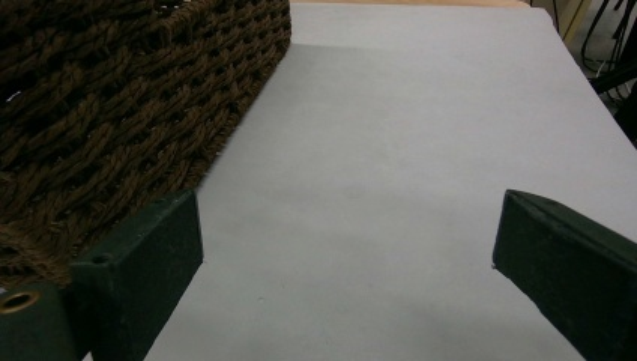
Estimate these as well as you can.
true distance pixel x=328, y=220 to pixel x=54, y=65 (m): 0.141
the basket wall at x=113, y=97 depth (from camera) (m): 0.146
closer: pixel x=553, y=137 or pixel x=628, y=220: pixel x=628, y=220
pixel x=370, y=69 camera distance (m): 0.319
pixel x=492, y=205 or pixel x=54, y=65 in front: pixel x=54, y=65
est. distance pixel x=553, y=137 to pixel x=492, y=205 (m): 0.090
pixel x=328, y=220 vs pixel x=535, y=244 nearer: pixel x=535, y=244
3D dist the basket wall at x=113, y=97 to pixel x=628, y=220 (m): 0.272
